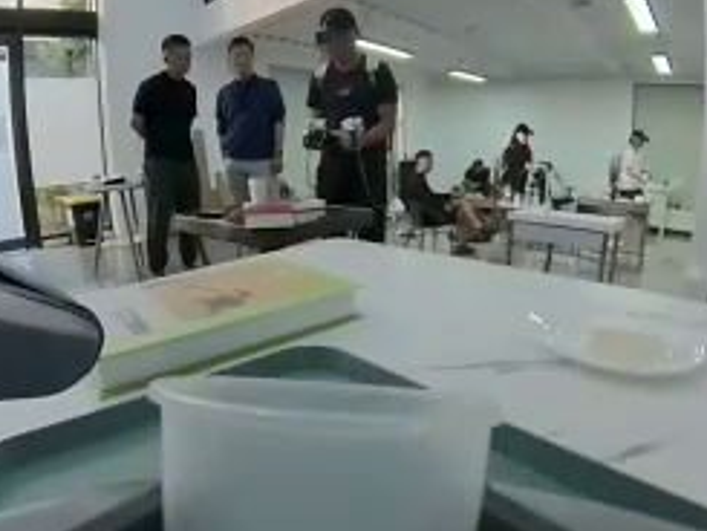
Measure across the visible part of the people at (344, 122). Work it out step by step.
True span ≈ 39.7 cm
Endpoints: (314, 119), (394, 128)
Span in the image = √((394 - 314)² + (128 - 119)²) = 81 px
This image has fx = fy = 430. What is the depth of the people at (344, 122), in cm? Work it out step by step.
Distance = focal length × true span / span in the image = 430 × 39.7 / 81 = 210.8 cm
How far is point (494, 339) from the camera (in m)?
0.350
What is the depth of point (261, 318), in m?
0.346
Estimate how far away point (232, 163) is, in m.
3.220
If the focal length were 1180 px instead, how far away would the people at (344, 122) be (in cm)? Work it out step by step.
Distance = focal length × true span / span in the image = 1180 × 39.7 / 81 = 578.3 cm
